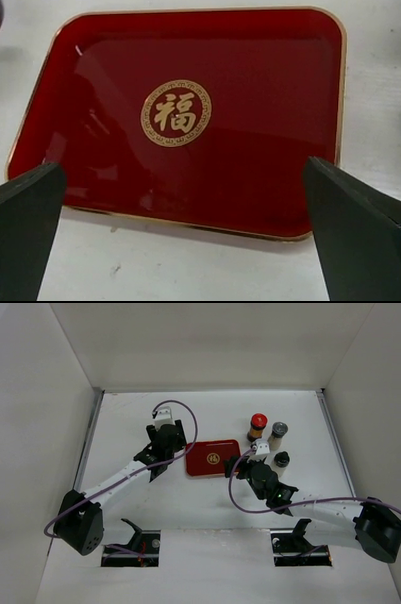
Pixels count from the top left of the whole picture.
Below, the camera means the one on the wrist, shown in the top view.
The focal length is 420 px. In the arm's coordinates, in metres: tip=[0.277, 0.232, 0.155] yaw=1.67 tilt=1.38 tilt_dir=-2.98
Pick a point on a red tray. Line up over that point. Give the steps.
Red tray: pixel (281, 154)
Spot straight below the gripper: (250, 245)
Error right in the picture ~ 0.025 m
Error up in the picture ~ 0.056 m
Picture right, in the arm's axes = (cos(yaw), sin(yaw)) = (cos(1.67), sin(1.67)) = (-0.099, 0.995)
Picture up, in the arm's axes = (-sin(yaw), cos(yaw)) = (-0.995, -0.099)
Move = error right * picture right + error up * picture up = 0.025 * (-0.099, 0.995) + 0.056 * (-0.995, -0.099) = (-0.058, 0.019) m
New position = tip + move = (0.277, 0.232) + (-0.058, 0.019) = (0.219, 0.251) m
Length of the move = sqrt((-0.058)**2 + 0.019**2) = 0.061 m
Lined up before the move (within 0.02 m)? 0.061 >= 0.02, so no
